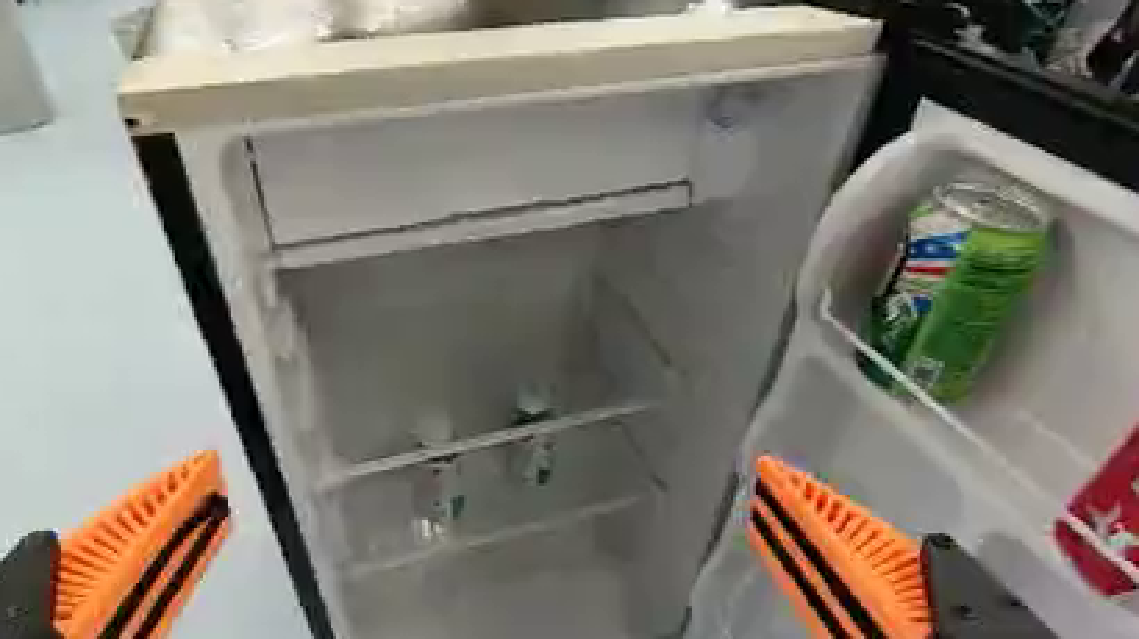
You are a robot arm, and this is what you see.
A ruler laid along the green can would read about 10.8 cm.
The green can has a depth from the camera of 33.2 cm.
